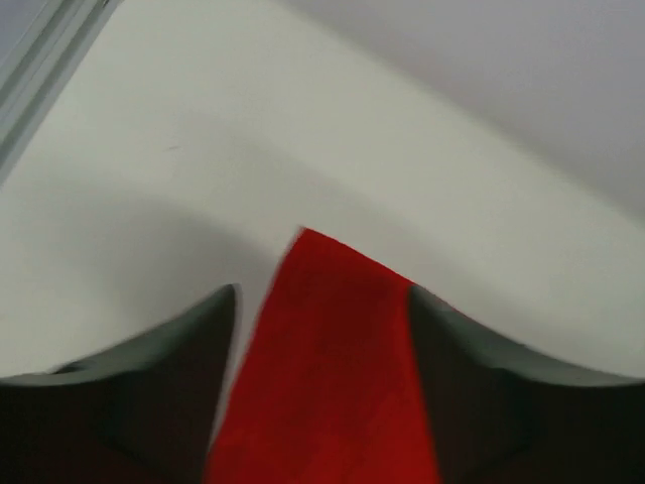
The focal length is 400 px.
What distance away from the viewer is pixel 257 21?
1.472ft

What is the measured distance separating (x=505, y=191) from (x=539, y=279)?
12.5 centimetres

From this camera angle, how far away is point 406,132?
0.487 metres

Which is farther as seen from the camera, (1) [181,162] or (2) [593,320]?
(2) [593,320]

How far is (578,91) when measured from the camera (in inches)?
16.74

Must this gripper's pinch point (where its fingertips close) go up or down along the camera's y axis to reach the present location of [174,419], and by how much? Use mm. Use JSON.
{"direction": "down", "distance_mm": 21}

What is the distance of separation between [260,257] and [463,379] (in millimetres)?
326

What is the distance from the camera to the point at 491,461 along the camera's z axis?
2.91 inches

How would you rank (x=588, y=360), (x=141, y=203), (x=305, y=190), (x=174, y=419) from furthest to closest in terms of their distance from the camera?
(x=588, y=360), (x=305, y=190), (x=141, y=203), (x=174, y=419)

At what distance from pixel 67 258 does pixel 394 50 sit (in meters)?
0.408

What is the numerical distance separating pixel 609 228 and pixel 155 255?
0.617 m

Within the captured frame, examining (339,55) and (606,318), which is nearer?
(339,55)

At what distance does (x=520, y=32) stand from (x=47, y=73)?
1.522ft

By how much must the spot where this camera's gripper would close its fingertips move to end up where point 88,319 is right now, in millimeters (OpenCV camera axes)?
(-203, 44, 189)

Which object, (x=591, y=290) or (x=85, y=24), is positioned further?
(x=591, y=290)

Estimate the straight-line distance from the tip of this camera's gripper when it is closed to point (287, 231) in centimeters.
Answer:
26.9

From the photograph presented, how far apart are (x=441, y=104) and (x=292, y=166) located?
0.227 meters

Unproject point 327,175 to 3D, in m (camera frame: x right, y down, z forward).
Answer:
(0.002, -0.080, 0.441)

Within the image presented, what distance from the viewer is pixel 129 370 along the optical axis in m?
0.071

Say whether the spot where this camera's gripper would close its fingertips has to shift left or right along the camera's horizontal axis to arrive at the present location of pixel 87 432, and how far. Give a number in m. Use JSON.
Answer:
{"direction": "left", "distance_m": 0.033}

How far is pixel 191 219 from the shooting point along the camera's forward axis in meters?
0.384

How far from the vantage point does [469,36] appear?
41.1cm

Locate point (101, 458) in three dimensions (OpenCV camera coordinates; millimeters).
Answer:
(-36, 34, 63)

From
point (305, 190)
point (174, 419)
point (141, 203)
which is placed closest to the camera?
point (174, 419)

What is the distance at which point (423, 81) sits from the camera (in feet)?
1.600

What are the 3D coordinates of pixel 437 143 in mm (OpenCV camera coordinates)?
(143, -133, 501)

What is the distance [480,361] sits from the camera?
0.079 metres
